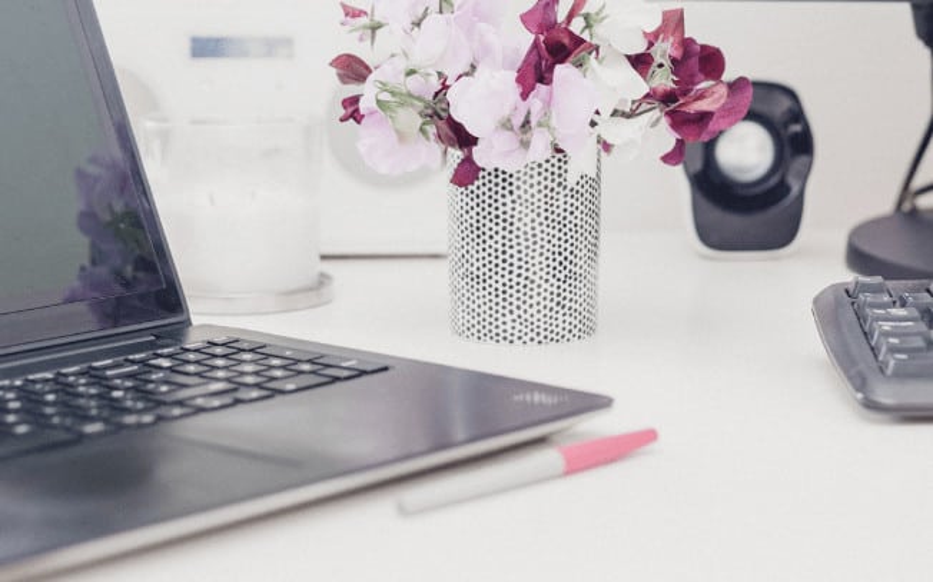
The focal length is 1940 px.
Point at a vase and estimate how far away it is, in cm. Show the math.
Location: (525, 252)
Opposite edges: (507, 342), (545, 159)
Span in the image = √((545 − 507)² + (342 − 159)²) = 187 px
True span ≈ 11.7 cm
Distance from the camera = focal length × true span ÷ span in the image = 1940 × 11.7 ÷ 187 = 121.4 cm
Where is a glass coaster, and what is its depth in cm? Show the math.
Location: (265, 301)
Opposite edges: (189, 308), (332, 293)
Span in the image = √((332 − 189)² + (308 − 293)²) = 144 px
True span ≈ 9.9 cm
Distance from the camera = focal length × true span ÷ span in the image = 1940 × 9.9 ÷ 144 = 133.4 cm
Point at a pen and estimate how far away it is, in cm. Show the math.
Location: (524, 469)
Opposite edges: (398, 506), (656, 435)
Span in the image = √((656 − 398)² + (506 − 435)²) = 268 px
True span ≈ 12.7 cm
Distance from the camera = focal length × true span ÷ span in the image = 1940 × 12.7 ÷ 268 = 91.9 cm
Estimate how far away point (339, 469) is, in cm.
88.4
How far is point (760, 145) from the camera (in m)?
1.521
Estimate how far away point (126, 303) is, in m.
1.150
